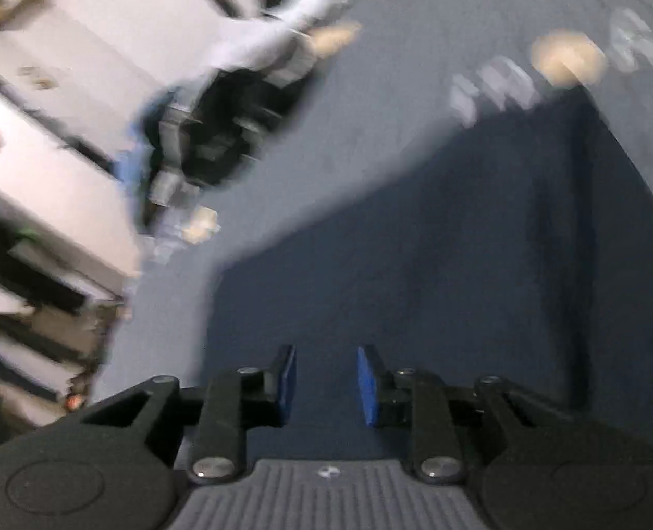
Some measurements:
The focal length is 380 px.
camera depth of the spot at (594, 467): 4.8 cm.
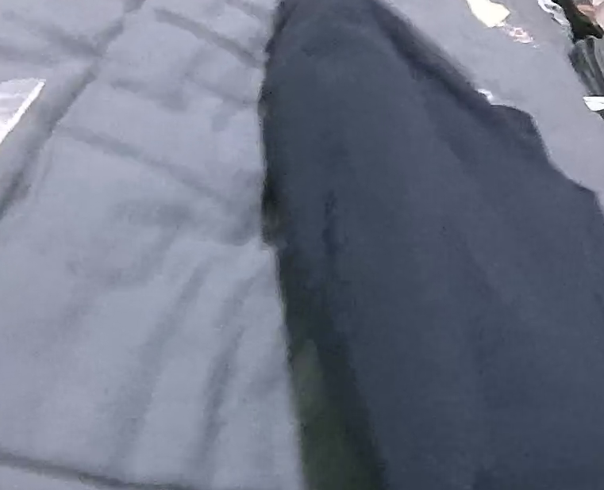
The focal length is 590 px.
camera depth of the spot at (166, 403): 15.2 cm.
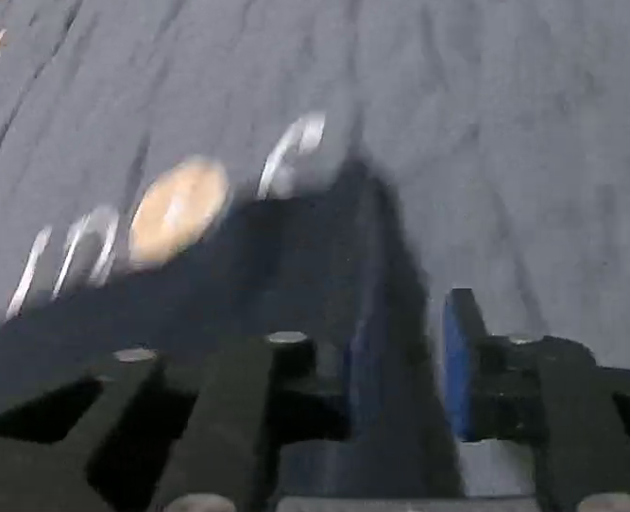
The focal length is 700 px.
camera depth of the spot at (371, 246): 26.9 cm.
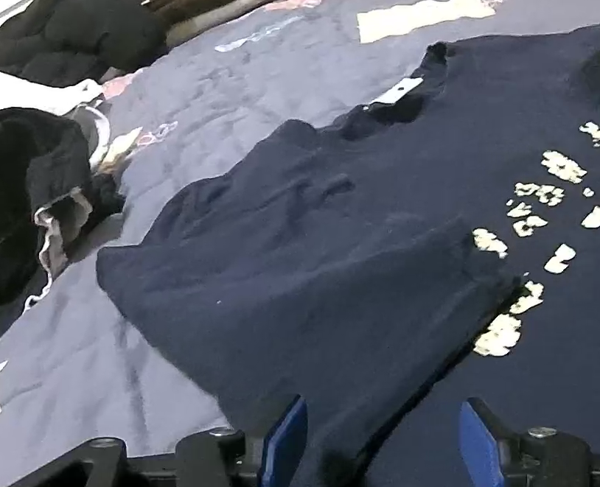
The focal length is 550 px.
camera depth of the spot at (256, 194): 34.5 cm.
